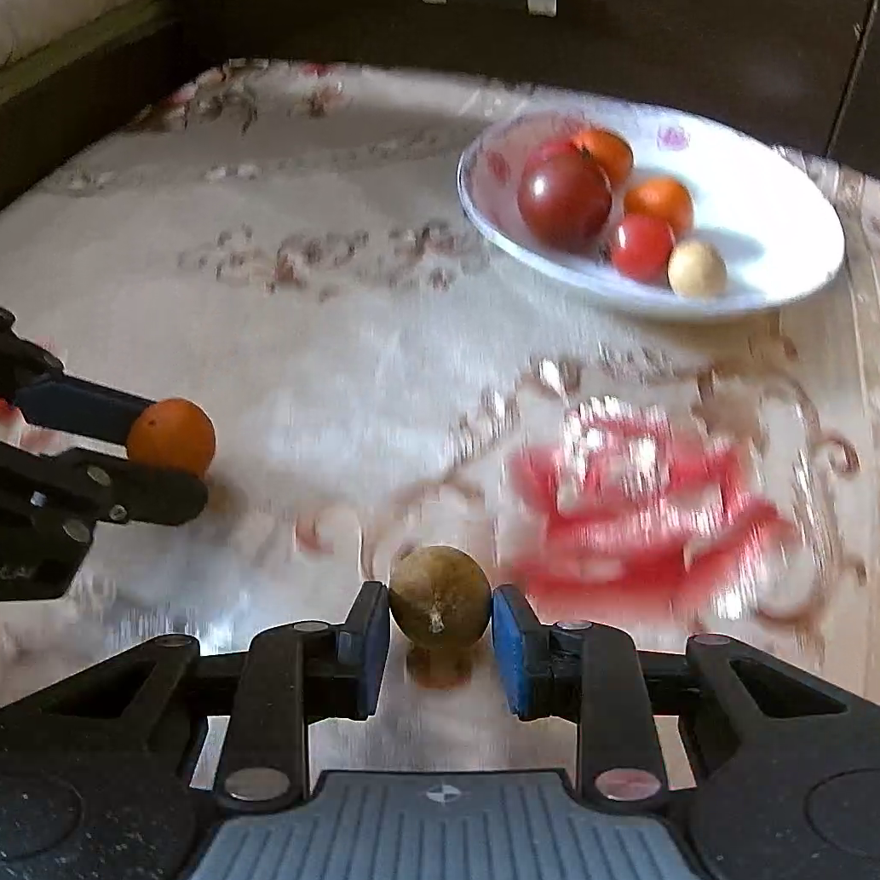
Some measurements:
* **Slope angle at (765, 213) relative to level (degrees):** 34
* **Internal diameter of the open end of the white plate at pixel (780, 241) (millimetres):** 174
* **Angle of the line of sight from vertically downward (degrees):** 37
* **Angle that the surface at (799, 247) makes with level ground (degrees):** 43
